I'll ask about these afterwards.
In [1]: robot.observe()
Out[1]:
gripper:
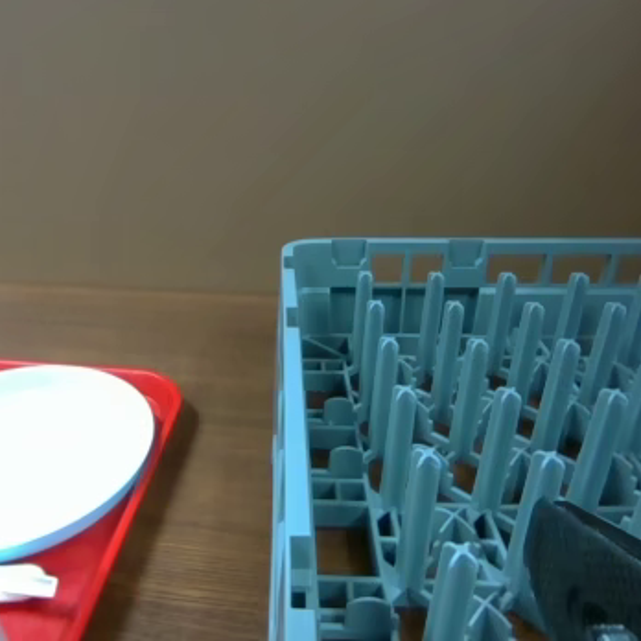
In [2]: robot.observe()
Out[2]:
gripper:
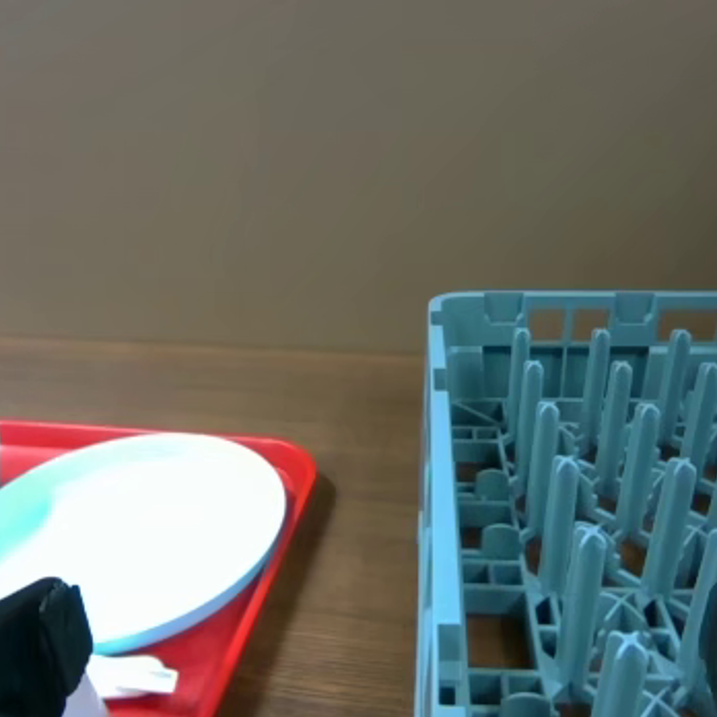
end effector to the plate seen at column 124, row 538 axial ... 24.6 centimeters
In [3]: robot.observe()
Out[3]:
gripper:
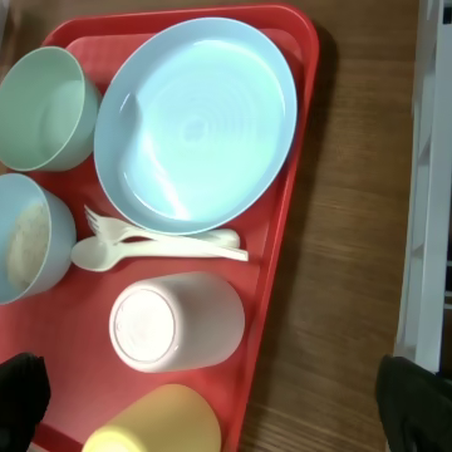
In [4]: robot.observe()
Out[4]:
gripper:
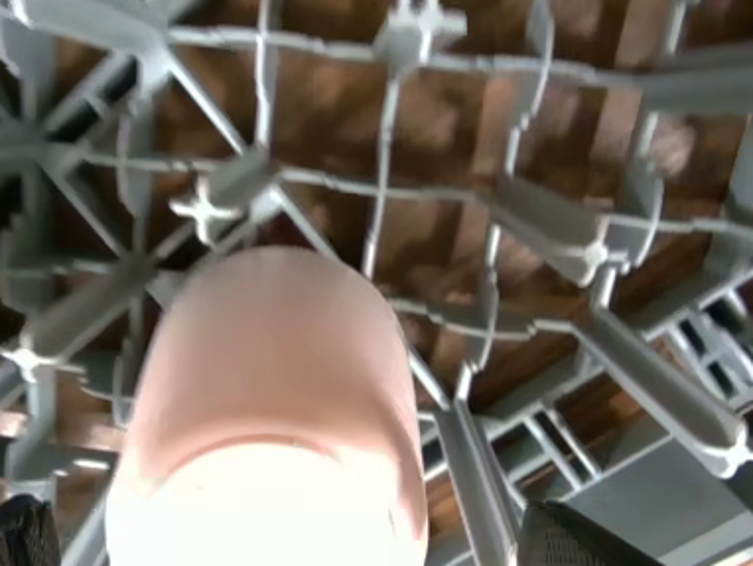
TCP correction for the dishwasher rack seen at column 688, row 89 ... 10.0 centimeters to the right, then 5.2 centimeters up
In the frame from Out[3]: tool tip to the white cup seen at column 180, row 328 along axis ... 12.3 centimeters
